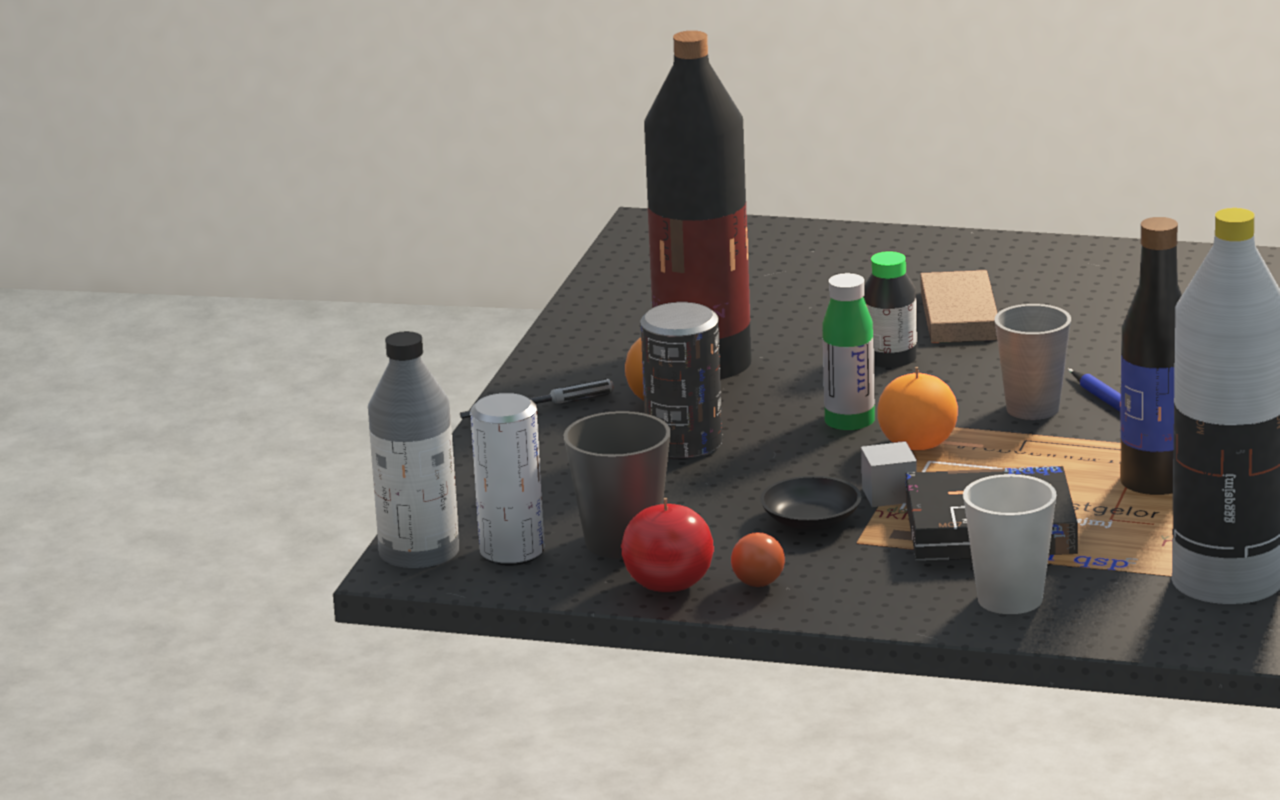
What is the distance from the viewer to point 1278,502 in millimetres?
3090

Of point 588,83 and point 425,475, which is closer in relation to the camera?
point 425,475

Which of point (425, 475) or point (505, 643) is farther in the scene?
point (505, 643)

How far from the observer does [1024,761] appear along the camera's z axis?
15.300 feet

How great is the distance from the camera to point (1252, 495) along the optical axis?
10.073 feet

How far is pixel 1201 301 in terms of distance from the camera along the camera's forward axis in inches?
119.12

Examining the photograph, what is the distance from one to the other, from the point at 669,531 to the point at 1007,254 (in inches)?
30.33

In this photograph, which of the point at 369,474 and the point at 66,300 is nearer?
the point at 369,474

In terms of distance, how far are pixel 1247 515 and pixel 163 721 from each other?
6.824 ft

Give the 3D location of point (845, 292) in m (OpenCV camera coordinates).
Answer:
(0.176, -0.092, 3.390)

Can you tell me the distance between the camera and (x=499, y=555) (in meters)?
3.217

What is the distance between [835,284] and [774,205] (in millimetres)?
2442

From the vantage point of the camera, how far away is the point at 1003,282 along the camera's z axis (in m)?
3.723

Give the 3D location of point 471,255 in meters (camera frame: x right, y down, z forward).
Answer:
(-0.254, -0.218, 5.960)

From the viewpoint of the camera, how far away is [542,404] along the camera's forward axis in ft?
11.525

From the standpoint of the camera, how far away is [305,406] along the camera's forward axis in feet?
18.651

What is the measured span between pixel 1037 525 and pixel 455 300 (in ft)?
9.818

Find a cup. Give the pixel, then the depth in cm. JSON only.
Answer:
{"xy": [616, 473], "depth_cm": 318.4}
